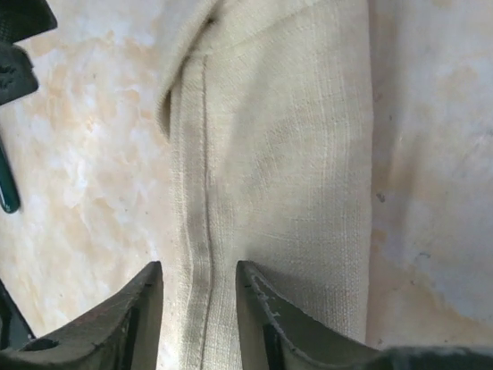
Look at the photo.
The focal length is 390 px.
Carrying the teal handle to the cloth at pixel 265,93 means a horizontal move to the right in the frame.
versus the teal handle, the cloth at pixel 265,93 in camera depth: closer
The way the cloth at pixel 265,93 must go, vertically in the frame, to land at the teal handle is down.
